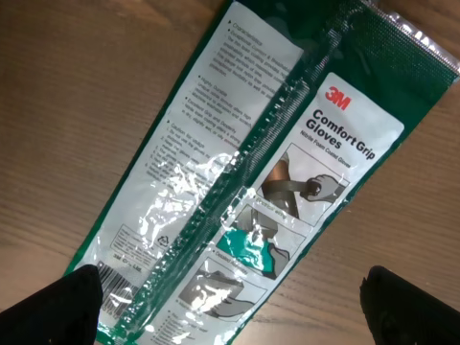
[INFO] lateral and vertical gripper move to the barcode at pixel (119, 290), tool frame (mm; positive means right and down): [-79, 103]
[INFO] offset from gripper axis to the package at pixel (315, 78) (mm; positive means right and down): [50, -43]
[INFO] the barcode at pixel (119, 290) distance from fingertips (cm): 15.9
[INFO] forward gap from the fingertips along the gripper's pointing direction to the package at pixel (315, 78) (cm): 11.4
